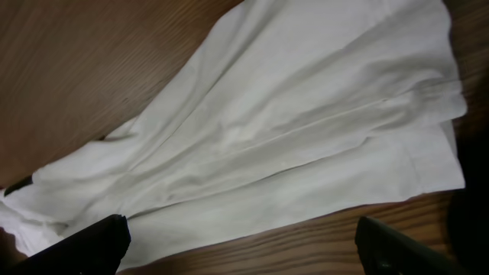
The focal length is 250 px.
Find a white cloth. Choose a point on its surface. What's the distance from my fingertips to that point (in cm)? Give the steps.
Where the fingertips would meet: pixel (241, 227), depth ≈ 9.5 cm
White cloth: pixel (287, 134), depth ≈ 20.6 cm
Forward = object depth − fingertip depth = 20.6 − 9.5 = 11.1 cm
Right of the fingertips ≈ 3.8 cm
Down from the fingertips ≈ -3.7 cm
Straight-line distance = √(forward² + right² + down²) = √(11.1² + 3.8² + (-3.7)²) = 12.3 cm
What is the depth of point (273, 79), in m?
0.197
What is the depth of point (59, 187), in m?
0.351
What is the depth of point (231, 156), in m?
0.235
